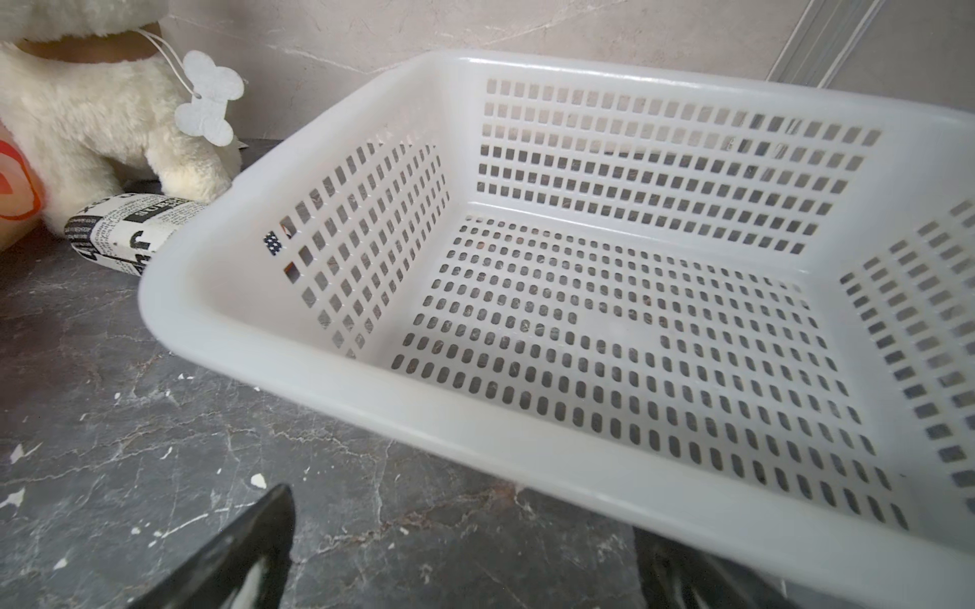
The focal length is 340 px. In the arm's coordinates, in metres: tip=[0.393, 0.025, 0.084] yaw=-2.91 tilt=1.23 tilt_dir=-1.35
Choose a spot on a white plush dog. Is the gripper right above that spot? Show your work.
White plush dog: at (86, 117)
Where the gripper would land: (467, 551)
Error right in the picture ≈ -0.257 m
Error up in the picture ≈ 0.209 m
Picture right, in the arm's axes = (cos(yaw), sin(yaw)) = (cos(-2.91), sin(-2.91)) = (-0.973, -0.230)
Picture up, in the arm's axes = (-sin(yaw), cos(yaw)) = (0.230, -0.973)
Move = error right × picture right + error up × picture up = -0.257 × (-0.973, -0.230) + 0.209 × (0.230, -0.973) = (0.298, -0.144) m
Target = tip + move = (0.393, 0.025) + (0.298, -0.144) = (0.691, -0.119) m
Length of the move = √(0.298² + (-0.144)²) = 0.331 m
Lined up (within 0.02 m)? 0.331 ≥ 0.02, so no
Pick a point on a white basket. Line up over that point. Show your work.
White basket: at (627, 284)
Where the gripper would land: (467, 551)
Error right in the picture ≈ 0.106 m
Error up in the picture ≈ 0.141 m
Picture right, in the arm's axes = (cos(yaw), sin(yaw)) = (cos(-2.91), sin(-2.91)) = (-0.973, -0.230)
Picture up, in the arm's axes = (-sin(yaw), cos(yaw)) = (0.230, -0.973)
Move = error right × picture right + error up × picture up = 0.106 × (-0.973, -0.230) + 0.141 × (0.230, -0.973) = (-0.071, -0.162) m
Target = tip + move = (0.393, 0.025) + (-0.071, -0.162) = (0.322, -0.137) m
Length of the move = √((-0.071)² + (-0.162)²) = 0.177 m
Lined up to begin with (within 0.02 m)? 0.177 ≥ 0.02, so no
